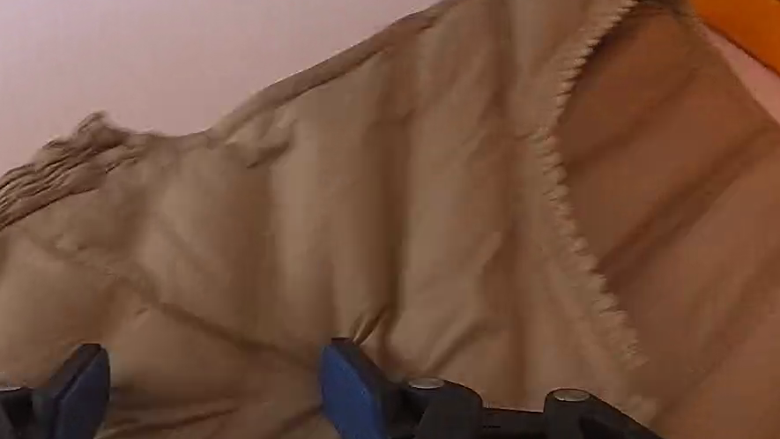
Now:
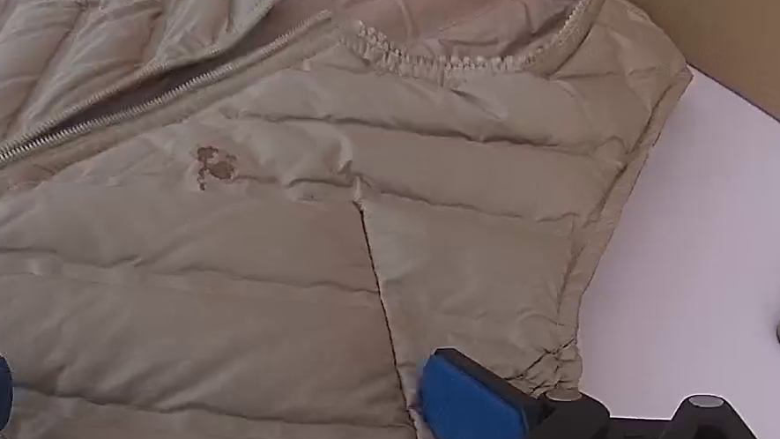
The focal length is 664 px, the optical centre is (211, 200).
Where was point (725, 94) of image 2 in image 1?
out of view
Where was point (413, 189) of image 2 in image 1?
out of view
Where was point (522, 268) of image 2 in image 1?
out of view
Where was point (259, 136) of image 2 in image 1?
out of view
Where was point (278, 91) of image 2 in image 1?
out of view
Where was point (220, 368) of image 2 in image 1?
out of view
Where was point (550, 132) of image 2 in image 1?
out of view
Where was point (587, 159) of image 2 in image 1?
out of view
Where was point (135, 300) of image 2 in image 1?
out of view
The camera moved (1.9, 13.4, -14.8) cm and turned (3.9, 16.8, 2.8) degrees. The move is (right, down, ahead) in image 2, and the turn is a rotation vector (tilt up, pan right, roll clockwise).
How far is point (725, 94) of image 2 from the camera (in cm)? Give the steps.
In image 1: out of view, so can't triangulate
Depth ≈ 26.3 cm
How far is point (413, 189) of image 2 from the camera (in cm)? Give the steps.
In image 1: out of view, so can't triangulate
Depth ≈ 19.4 cm
